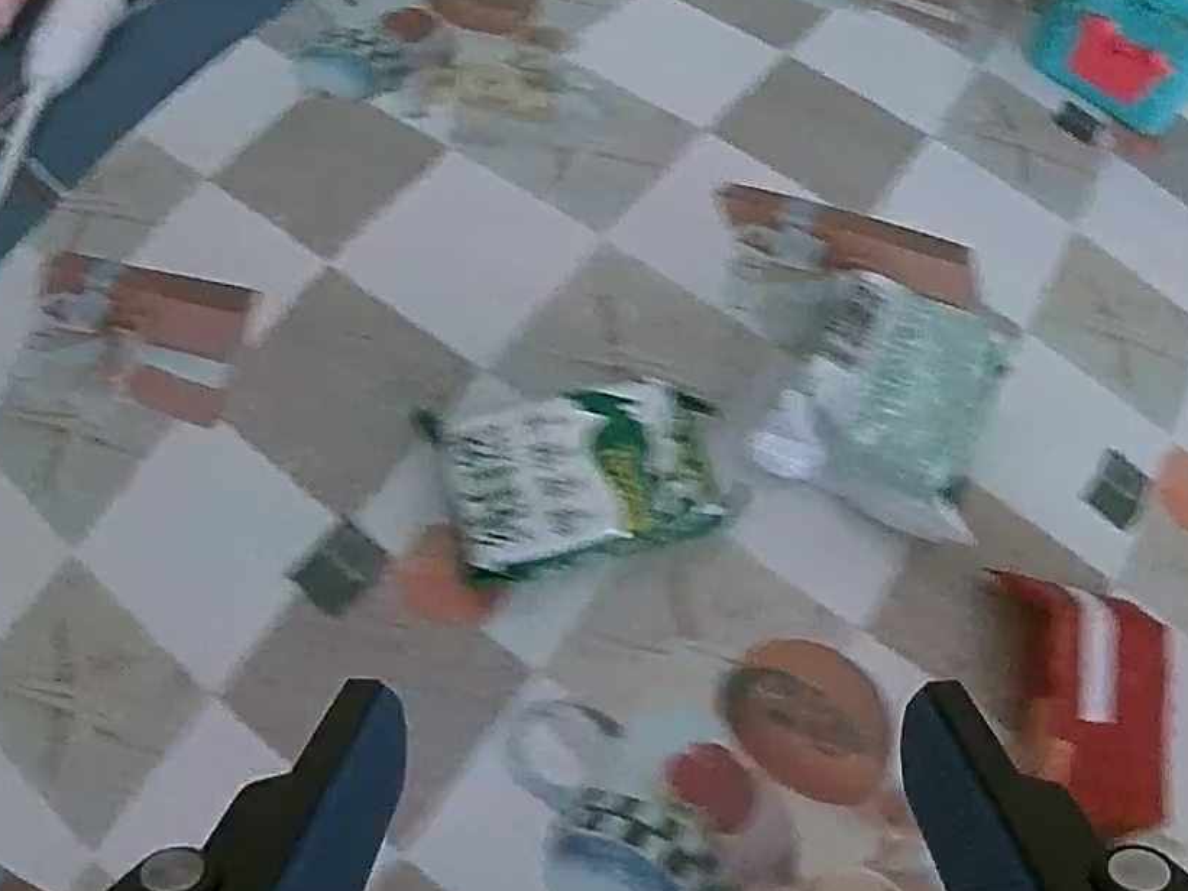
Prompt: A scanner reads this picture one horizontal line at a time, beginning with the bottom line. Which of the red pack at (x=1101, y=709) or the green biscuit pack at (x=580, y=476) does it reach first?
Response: the red pack

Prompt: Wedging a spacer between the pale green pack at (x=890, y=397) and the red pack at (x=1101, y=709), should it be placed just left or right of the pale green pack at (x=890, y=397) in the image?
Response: right

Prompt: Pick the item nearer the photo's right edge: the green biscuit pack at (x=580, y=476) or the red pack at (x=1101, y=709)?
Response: the red pack

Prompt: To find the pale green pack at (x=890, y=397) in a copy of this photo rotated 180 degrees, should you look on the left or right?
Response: left

